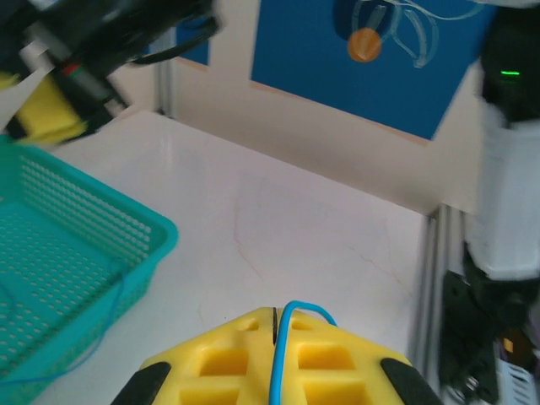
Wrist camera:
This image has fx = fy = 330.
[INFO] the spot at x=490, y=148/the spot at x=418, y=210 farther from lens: The spot at x=418, y=210
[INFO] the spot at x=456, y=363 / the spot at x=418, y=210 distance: 38.9cm
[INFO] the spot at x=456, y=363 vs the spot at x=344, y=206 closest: The spot at x=456, y=363
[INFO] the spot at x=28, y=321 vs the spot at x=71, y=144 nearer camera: The spot at x=28, y=321
